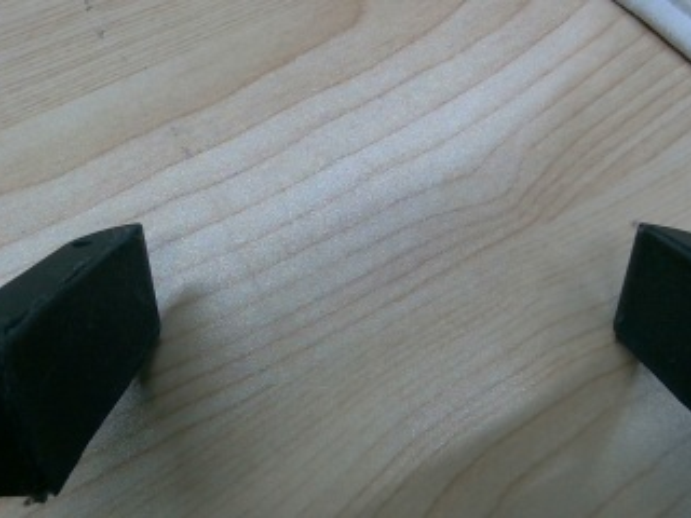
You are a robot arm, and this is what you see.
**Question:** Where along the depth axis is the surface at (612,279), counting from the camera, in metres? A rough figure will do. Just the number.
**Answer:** 0.10

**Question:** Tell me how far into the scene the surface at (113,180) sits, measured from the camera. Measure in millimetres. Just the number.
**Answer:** 108

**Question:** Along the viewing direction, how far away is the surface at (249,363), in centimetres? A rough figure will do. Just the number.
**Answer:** 9

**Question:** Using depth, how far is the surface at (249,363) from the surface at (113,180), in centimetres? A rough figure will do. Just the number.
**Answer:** 5

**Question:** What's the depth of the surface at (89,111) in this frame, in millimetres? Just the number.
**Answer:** 116

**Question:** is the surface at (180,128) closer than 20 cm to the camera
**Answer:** Yes.

